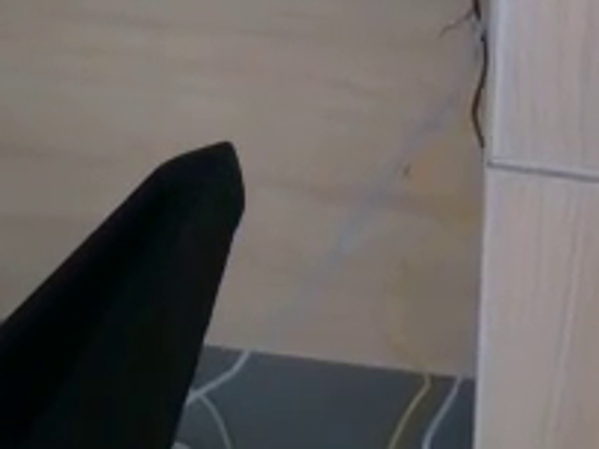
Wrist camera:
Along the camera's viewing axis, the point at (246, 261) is 47.6 in out.
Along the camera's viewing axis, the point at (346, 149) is 40.7 in out.
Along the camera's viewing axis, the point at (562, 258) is 16.9 in out.
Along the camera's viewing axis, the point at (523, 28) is 13.9 in out.
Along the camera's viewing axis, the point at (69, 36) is 40.9 in out.
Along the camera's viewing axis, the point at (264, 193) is 44.0 in out.
